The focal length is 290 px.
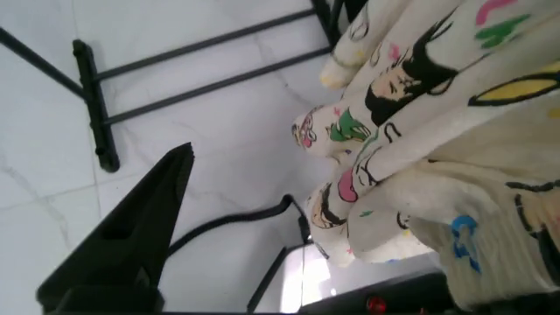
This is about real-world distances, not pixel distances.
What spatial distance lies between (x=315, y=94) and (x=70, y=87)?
621mm

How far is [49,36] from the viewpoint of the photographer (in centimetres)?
84.5

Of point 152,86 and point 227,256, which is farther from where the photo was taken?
point 152,86

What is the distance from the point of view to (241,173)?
0.755 metres

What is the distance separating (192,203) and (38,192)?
0.406 metres

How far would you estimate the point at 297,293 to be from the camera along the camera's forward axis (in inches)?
17.94

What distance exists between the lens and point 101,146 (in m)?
0.722

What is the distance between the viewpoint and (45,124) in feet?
2.542

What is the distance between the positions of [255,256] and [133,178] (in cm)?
37.8

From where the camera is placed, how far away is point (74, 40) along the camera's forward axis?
79.8cm

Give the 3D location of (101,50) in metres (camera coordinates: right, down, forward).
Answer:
(-0.528, -0.327, 0.837)

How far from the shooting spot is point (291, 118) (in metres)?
0.793

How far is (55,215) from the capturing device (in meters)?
0.715

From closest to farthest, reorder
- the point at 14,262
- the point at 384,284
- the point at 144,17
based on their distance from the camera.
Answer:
1. the point at 384,284
2. the point at 14,262
3. the point at 144,17

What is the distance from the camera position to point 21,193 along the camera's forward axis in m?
0.727

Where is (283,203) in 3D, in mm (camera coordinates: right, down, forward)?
(15, 112, 724)

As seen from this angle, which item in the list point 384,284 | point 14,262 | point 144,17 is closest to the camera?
point 384,284

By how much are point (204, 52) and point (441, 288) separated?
2.669 ft

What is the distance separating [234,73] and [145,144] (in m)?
0.319

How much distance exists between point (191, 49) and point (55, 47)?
407 mm

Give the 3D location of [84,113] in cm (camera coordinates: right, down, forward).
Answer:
(-54.1, -13.0, 78.6)

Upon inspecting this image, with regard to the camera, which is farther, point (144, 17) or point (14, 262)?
point (144, 17)

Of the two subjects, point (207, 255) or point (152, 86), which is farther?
point (152, 86)
